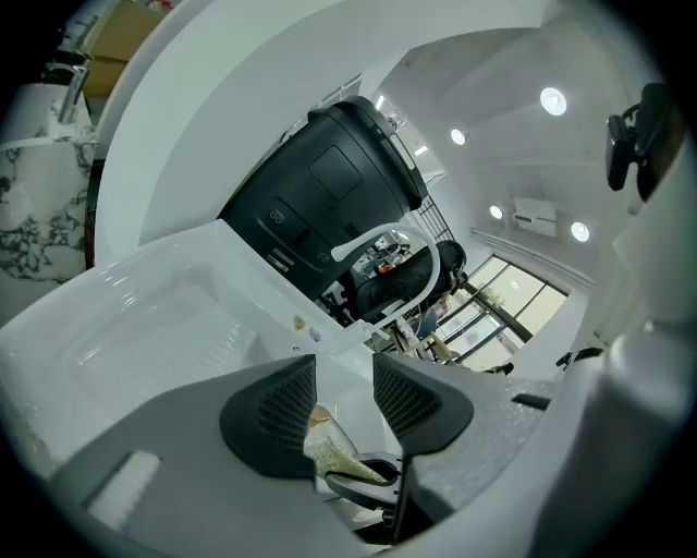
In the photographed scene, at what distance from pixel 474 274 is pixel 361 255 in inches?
290.96

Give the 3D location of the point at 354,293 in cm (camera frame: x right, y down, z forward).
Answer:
(4.7, 12.2, 106.8)

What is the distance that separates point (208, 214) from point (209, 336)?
29.9 cm

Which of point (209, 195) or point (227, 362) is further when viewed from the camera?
point (209, 195)

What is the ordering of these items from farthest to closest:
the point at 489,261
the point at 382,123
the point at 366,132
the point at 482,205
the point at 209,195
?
the point at 489,261, the point at 482,205, the point at 366,132, the point at 382,123, the point at 209,195

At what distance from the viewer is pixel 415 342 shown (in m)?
1.420

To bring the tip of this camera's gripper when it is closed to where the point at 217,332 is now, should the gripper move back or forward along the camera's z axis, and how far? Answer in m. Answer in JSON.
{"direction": "forward", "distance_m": 0.147}

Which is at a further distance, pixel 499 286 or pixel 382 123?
pixel 499 286

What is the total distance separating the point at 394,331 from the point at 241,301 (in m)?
1.381

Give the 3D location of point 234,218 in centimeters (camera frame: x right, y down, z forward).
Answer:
(-40.8, -20.6, 51.0)

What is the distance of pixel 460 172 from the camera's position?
4475 millimetres

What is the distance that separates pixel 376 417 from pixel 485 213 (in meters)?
7.256

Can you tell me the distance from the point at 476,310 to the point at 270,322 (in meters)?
6.660

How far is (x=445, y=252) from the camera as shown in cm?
89.9

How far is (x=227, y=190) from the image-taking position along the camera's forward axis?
32.3 cm

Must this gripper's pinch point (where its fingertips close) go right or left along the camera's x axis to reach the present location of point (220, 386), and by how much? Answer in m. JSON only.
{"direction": "left", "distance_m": 0.070}

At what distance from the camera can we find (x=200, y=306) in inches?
10.01

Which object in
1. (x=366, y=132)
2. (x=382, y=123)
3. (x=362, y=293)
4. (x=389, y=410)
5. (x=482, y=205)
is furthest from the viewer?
(x=482, y=205)

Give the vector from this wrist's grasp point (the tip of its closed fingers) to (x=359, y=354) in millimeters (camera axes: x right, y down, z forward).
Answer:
(33, 203, 386)

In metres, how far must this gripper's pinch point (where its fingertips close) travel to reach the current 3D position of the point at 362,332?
0.303

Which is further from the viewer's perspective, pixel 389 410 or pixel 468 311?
pixel 468 311

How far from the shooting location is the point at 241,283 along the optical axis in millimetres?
323

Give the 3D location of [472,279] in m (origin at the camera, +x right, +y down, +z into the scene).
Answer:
(5.130, 0.181, 5.800)

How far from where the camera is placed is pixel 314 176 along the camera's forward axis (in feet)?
1.640

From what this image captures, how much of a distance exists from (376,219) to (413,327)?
4.971 ft

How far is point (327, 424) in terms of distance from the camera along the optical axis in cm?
37.2

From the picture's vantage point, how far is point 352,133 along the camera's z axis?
1.462ft
